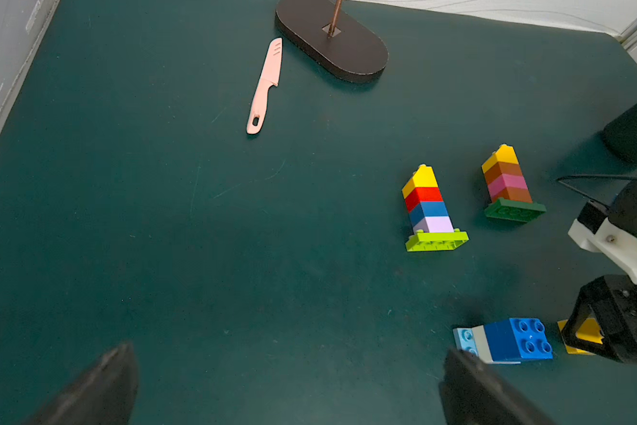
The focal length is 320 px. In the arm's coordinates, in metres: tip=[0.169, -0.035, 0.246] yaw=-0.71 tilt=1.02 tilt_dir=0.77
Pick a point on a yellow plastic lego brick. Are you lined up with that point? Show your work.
Yellow plastic lego brick: pixel (425, 179)
Where the gripper would land if lowered vertically: (252, 388)
Error right in the picture ≈ 0.202 m
Error up in the picture ≈ 0.212 m
Picture right, in the arm's axes = (cos(yaw), sin(yaw)) = (cos(-0.71), sin(-0.71)) = (0.758, -0.652)
Picture up, in the arm's axes = (-sin(yaw), cos(yaw)) = (0.652, 0.758)
Move = error right × picture right + error up × picture up = 0.202 × (0.758, -0.652) + 0.212 × (0.652, 0.758) = (0.291, 0.029) m
New position = tip + move = (0.169, -0.035) + (0.291, 0.029) = (0.460, -0.006) m
Length of the move = √(0.291² + 0.029²) = 0.292 m
Lined up (within 0.02 m)? 0.292 ≥ 0.02, so no
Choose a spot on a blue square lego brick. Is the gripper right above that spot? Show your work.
Blue square lego brick: pixel (518, 341)
Where the gripper would land if lowered vertically: (252, 388)
Error right in the picture ≈ 0.238 m
Error up in the picture ≈ 0.033 m
Picture right, in the arm's axes = (cos(yaw), sin(yaw)) = (cos(-0.71), sin(-0.71)) = (0.758, -0.652)
Picture up, in the arm's axes = (-sin(yaw), cos(yaw)) = (0.652, 0.758)
Move = error right × picture right + error up × picture up = 0.238 × (0.758, -0.652) + 0.033 × (0.652, 0.758) = (0.202, -0.130) m
New position = tip + move = (0.169, -0.035) + (0.202, -0.130) = (0.371, -0.165) m
Length of the move = √(0.202² + (-0.130)²) = 0.240 m
Lined up (within 0.02 m)? 0.240 ≥ 0.02, so no
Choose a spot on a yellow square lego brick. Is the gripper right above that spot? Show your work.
Yellow square lego brick: pixel (588, 331)
Where the gripper would land if lowered vertically: (252, 388)
Error right in the picture ≈ 0.330 m
Error up in the picture ≈ 0.045 m
Picture right, in the arm's axes = (cos(yaw), sin(yaw)) = (cos(-0.71), sin(-0.71)) = (0.758, -0.652)
Picture up, in the arm's axes = (-sin(yaw), cos(yaw)) = (0.652, 0.758)
Move = error right × picture right + error up × picture up = 0.330 × (0.758, -0.652) + 0.045 × (0.652, 0.758) = (0.279, -0.181) m
New position = tip + move = (0.169, -0.035) + (0.279, -0.181) = (0.448, -0.216) m
Length of the move = √(0.279² + (-0.181)²) = 0.333 m
Lined up (within 0.02 m)? 0.333 ≥ 0.02, so no
